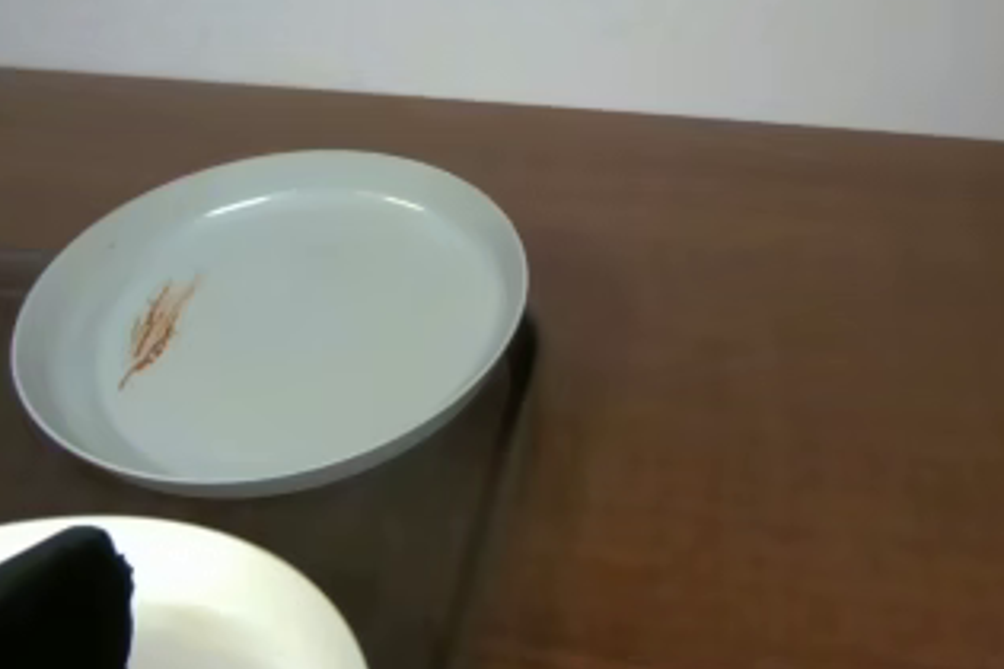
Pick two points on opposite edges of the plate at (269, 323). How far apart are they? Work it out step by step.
Actual span ≈ 18.3 cm
Edges: (14, 376), (523, 274)
Span in pixels = √((523 - 14)² + (376 - 274)²) = 519 px
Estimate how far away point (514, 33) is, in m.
0.626
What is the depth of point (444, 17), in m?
0.627
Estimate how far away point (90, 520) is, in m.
0.304
